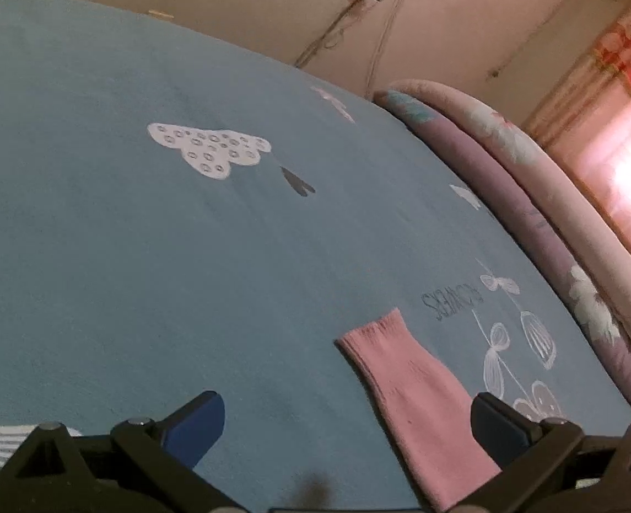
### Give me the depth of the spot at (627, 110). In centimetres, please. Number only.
168.9

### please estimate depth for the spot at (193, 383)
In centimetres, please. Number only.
18.0

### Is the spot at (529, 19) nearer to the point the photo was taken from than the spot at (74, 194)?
no

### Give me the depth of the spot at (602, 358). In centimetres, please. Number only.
69.5

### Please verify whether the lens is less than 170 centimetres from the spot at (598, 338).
yes

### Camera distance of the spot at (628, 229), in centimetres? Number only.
173.4

